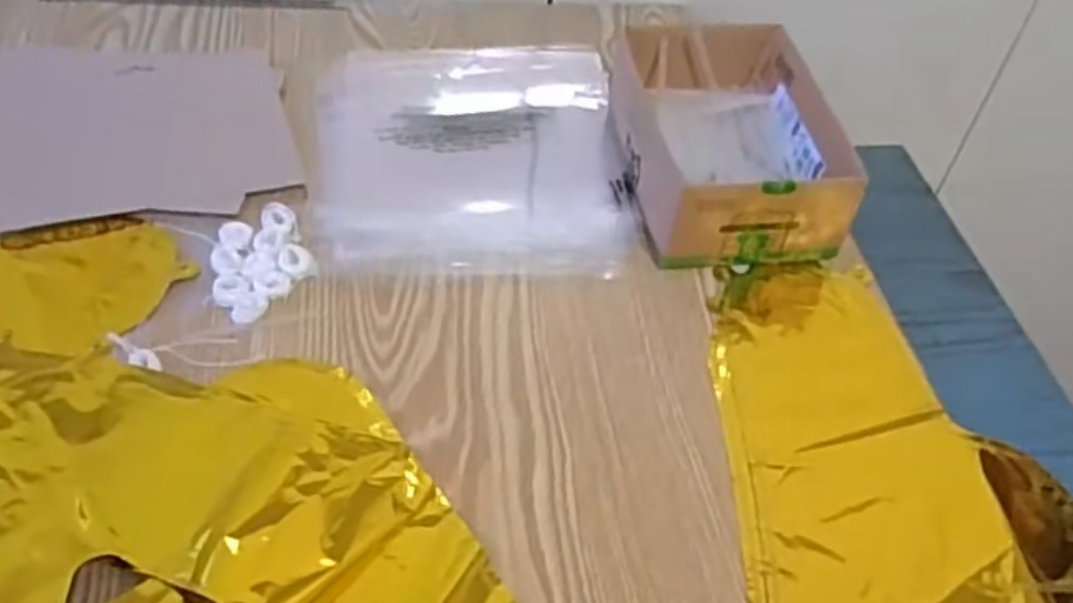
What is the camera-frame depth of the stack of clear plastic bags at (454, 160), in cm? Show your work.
Edge pixels: (317, 164), (619, 164)
Actual size parallel to the image plane ≈ 22.4 cm
Size in pixels = 619 - 317 = 302 px
Focal length ≈ 940 px
Depth = focal length * actual size / size in pixels = 940 * 22.4 / 302 = 69.7 cm
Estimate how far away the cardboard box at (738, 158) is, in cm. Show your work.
Edge pixels: (619, 147), (854, 147)
Actual size parallel to the image plane ≈ 16.0 cm
Size in pixels = 854 - 619 = 235 px
Depth = focal length * actual size / size in pixels = 940 * 16.0 / 235 = 64.0 cm
